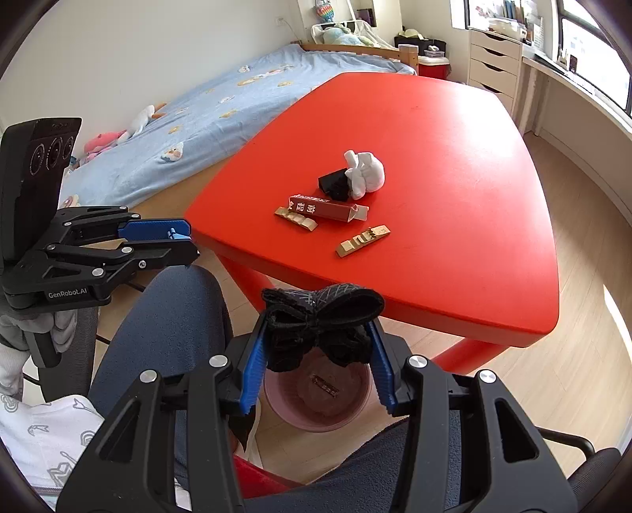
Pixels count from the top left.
* **Distance (the point at 264,111, the bed seen at 221,103):** 44.5 centimetres
* **crumpled black wad pixel:** 321,321
* **range the point at 143,152 to the point at 466,203:** 116.9 centimetres
* **the point at 151,302 camera range:** 25.0 centimetres
* **the small scrap seen at 326,386 distance to camera:** 57.0 centimetres
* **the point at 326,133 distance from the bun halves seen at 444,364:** bun halves not visible
